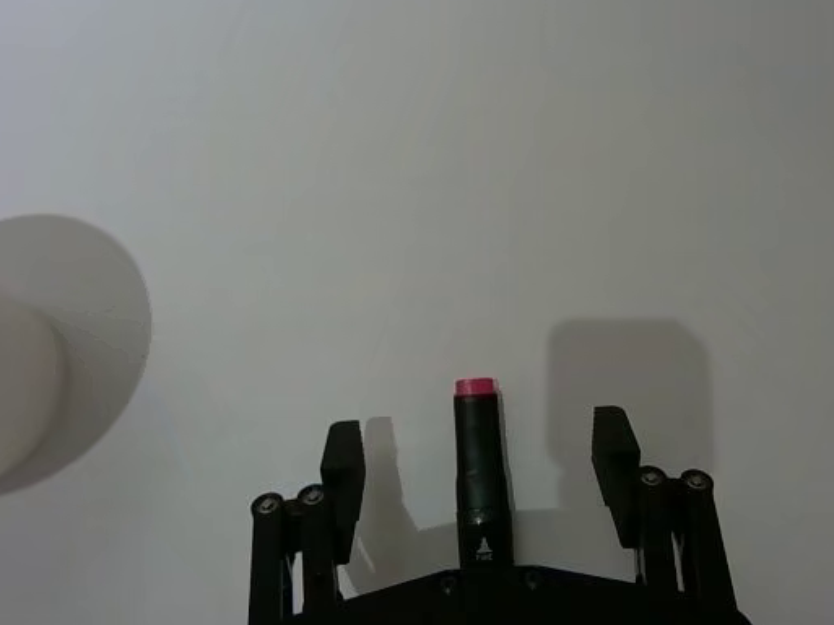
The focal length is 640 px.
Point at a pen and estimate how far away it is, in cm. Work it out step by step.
Position in the image: (477, 450)
Opposite edges: (457, 474), (509, 473)
Span in the image = √((509 − 457)² + (474 − 473)²) = 52 px
True span ≈ 1.7 cm
Depth = focal length × true span / span in the image = 640 × 1.7 / 52 = 20.9 cm
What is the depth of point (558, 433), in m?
0.220
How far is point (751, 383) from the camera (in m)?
0.226
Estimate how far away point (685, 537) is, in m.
0.138
